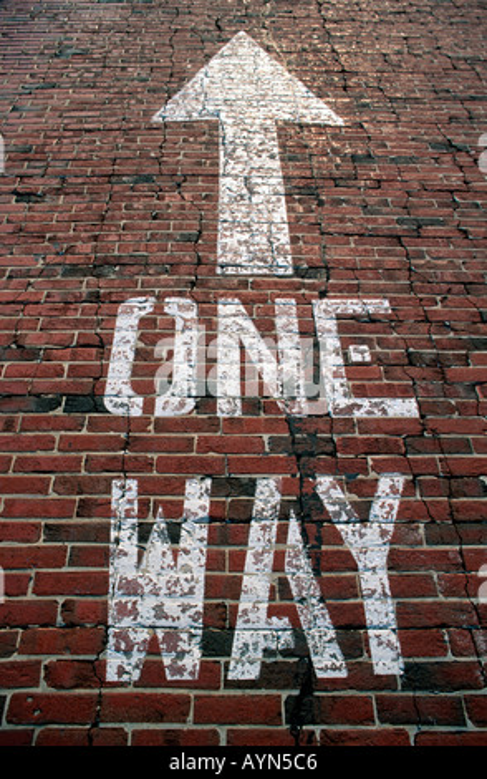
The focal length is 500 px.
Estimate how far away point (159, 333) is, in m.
1.717
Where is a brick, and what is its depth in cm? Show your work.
Pixel: (52, 708)
Edge pixels: (7, 710), (95, 706)
Apparent size = √((95 − 7)² + (710 − 706)²) = 88 px
Physical size ≈ 22.3 cm
Depth = focal length × physical size ÷ apparent size = 500 × 22.3 ÷ 88 = 126.7 cm
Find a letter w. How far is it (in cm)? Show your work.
Pixel: (156, 585)
Edge pixels: (135, 680), (188, 479)
Apparent size = √((188 − 135)² + (680 − 479)²) = 208 px
Physical size ≈ 56.8 cm
Depth = focal length × physical size ÷ apparent size = 500 × 56.8 ÷ 208 = 136.5 cm
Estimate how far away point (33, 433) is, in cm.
156.9
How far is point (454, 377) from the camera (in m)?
1.675
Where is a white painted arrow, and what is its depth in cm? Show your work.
Pixel: (249, 149)
Edge pixels: (241, 32), (259, 272)
Apparent size = √((259 − 241)² + (272 − 32)²) = 241 px
Physical size ≈ 103.4 cm
Depth = focal length × physical size ÷ apparent size = 500 × 103.4 ÷ 241 = 214.5 cm
